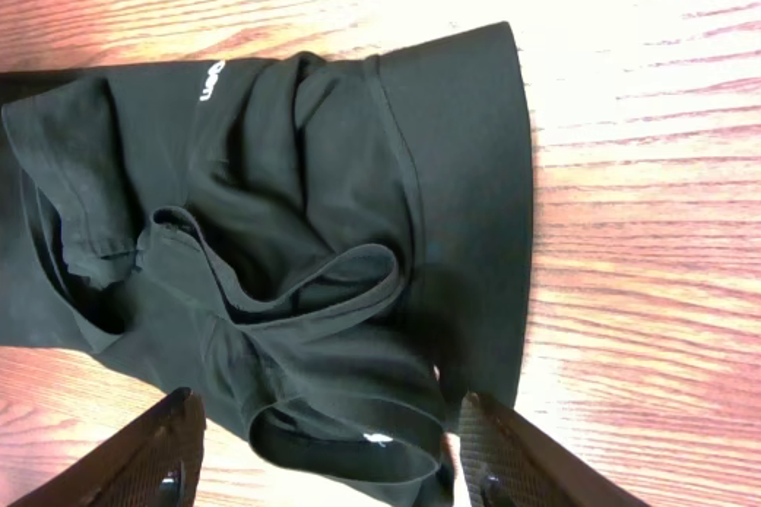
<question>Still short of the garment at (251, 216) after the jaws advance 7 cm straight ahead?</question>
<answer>Yes.</answer>
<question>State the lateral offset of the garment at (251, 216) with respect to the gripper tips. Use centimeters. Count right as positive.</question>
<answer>-3.9</answer>
